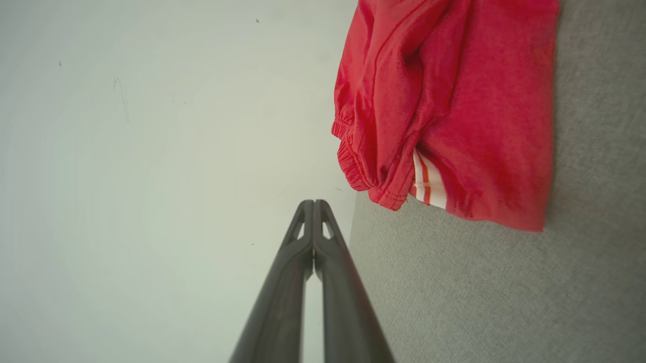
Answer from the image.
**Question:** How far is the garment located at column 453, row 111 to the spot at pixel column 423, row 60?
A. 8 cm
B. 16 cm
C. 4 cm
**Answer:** C

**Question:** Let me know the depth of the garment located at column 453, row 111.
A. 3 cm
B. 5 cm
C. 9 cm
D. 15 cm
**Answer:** D

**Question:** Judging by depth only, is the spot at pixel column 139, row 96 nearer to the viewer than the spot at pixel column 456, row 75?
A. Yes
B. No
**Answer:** B

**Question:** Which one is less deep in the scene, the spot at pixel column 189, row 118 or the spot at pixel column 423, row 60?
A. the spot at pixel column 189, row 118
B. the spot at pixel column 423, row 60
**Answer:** B

